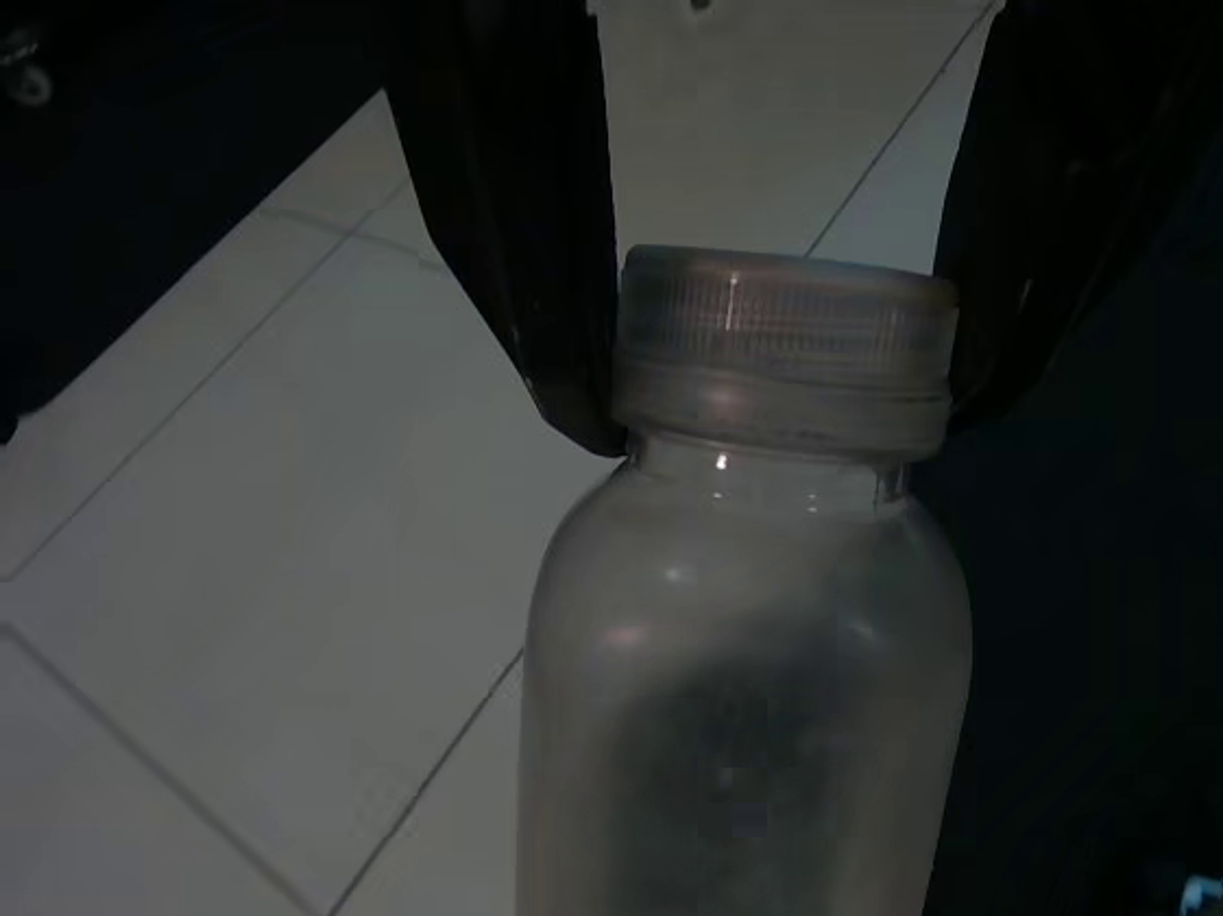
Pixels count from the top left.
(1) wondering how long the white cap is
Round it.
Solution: 0.03 m
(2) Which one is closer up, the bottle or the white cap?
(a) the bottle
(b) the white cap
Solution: (b)
